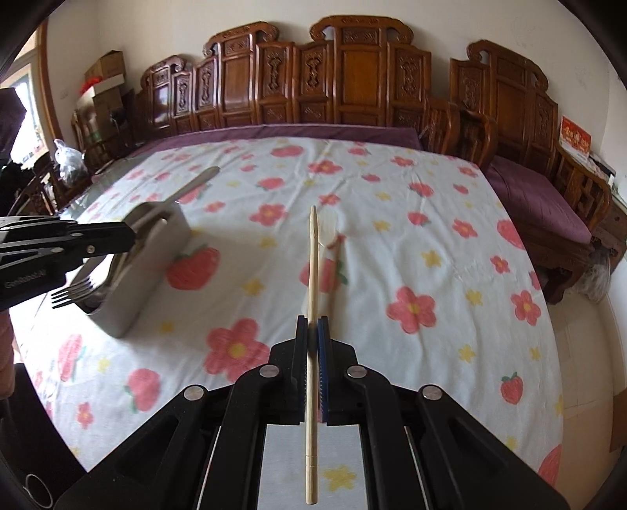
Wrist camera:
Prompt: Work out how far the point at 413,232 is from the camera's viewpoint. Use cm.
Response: 31 centimeters

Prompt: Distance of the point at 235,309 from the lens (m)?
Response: 0.25 meters

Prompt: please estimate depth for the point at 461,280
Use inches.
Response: 10 inches

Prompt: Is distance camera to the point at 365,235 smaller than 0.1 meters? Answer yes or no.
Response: No

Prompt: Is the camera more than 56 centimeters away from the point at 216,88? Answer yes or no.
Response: Yes

